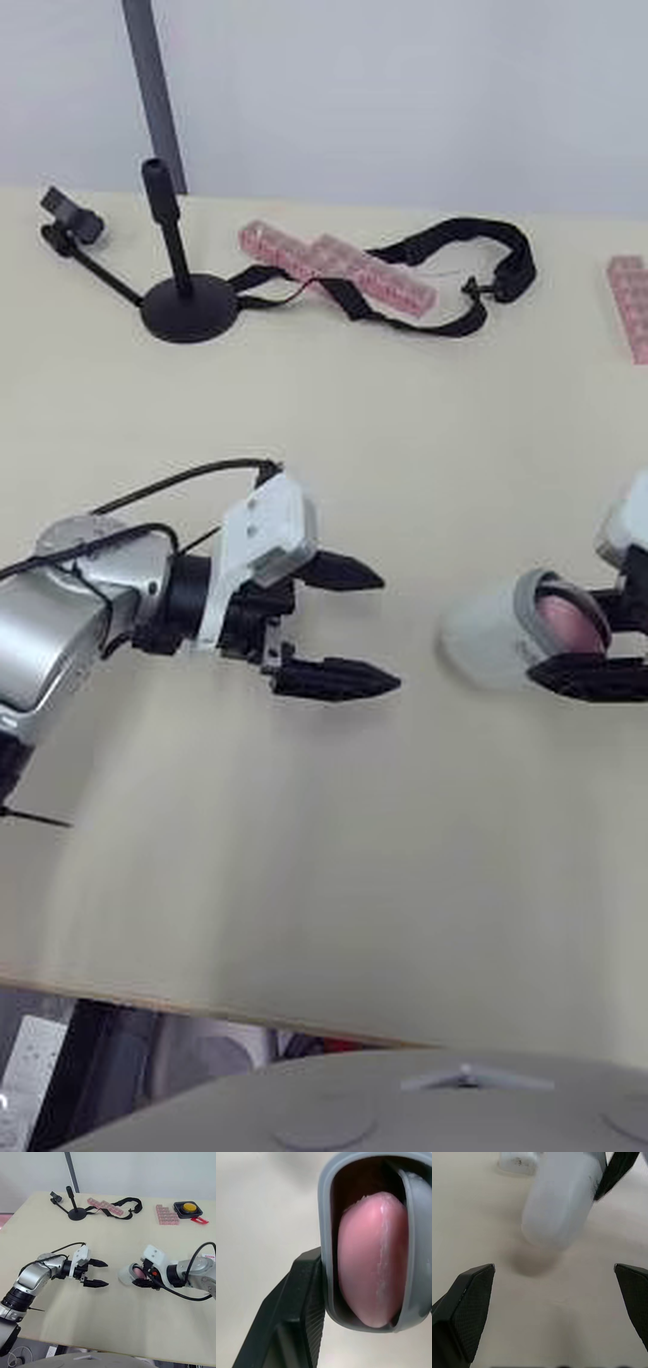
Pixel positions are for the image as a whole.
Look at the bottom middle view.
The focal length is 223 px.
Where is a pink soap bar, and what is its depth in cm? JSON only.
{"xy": [369, 1258], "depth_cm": 6.0}
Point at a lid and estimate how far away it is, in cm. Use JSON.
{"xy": [424, 1247], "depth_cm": 5.9}
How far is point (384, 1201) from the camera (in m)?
0.060
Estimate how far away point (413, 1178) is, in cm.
6.2
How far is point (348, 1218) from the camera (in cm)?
6.4
